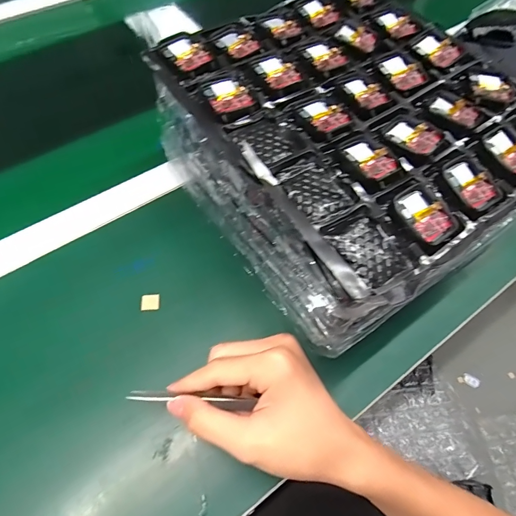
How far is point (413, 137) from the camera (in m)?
0.281
